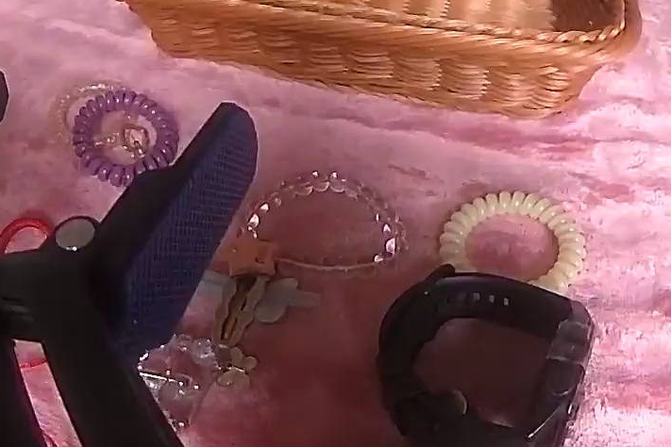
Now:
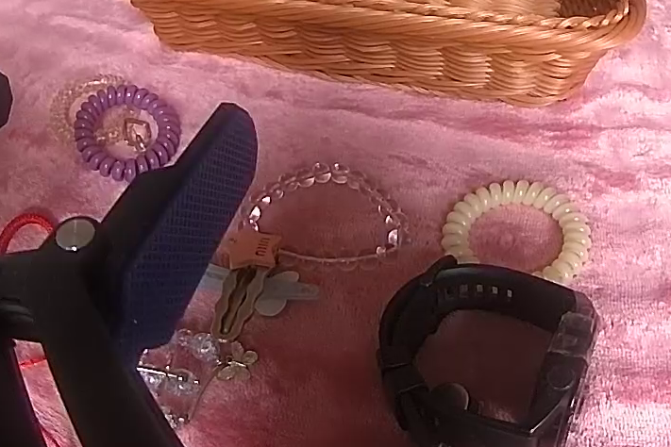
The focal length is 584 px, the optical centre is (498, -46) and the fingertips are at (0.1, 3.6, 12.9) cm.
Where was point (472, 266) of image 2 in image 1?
[469, 275]
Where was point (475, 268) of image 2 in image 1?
[472, 277]
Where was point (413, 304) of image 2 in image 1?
[412, 311]
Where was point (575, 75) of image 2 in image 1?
[570, 88]
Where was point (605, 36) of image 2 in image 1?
[601, 50]
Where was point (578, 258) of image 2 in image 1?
[573, 268]
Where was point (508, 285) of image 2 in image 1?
[504, 293]
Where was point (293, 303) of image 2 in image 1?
[292, 309]
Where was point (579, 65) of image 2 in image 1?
[575, 78]
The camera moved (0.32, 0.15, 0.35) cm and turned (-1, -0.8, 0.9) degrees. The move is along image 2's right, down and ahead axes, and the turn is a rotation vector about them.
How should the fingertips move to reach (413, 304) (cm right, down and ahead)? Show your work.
Match in image 1: (412, 311)
Lens distortion: too large to triangulate
Depth by eye ≈ 15.4 cm
Right of the camera ≈ -2.6 cm
Down from the camera ≈ 10.7 cm
From the fingertips = (right, down, depth) - fingertips = (-2.6, 10.7, 15.4) - (0.1, 3.6, 12.9) = (-2.7, 7.1, 2.5) cm
Between the fingers? no
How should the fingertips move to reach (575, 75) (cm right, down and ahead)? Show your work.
Match in image 1: (570, 88)
Lens distortion: small
Corrected for the turn = (570, 88) rotated by (1, 0.8, -0.9) degrees = (580, 76)
Shift in x = 580 - 575 = 5 px, too small to triangulate
Depth by eye ≈ 26.6 cm
Right of the camera = (x - centre x) * depth / focal length = (575 - 498) * 26.6 / 584 = 3.5 cm
Down from the camera = (y - centre y) * depth / focal length = (75 - (-46)) * 26.6 / 584 = 5.5 cm
From the fingertips = (right, down, depth) - fingertips = (3.5, 5.5, 26.6) - (0.1, 3.6, 12.9) = (3.4, 1.9, 13.7) cm
Between the fingers? no
